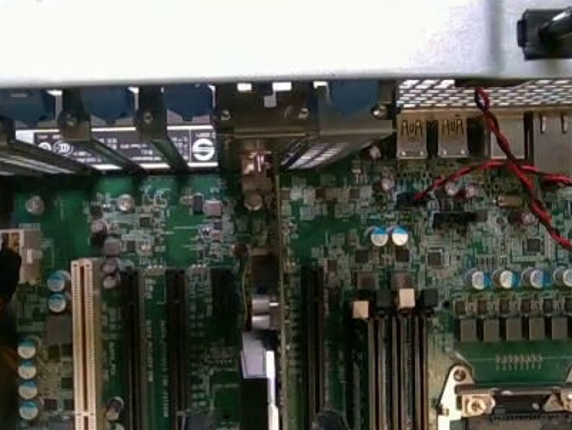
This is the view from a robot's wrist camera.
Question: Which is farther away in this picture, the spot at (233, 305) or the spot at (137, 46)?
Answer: the spot at (233, 305)

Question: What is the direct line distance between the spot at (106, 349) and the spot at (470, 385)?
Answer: 16.9 centimeters

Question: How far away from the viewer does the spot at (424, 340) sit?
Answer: 26.3 centimeters

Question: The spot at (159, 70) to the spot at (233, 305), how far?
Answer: 16.4 centimeters

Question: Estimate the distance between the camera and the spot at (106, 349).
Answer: 25.1 centimeters

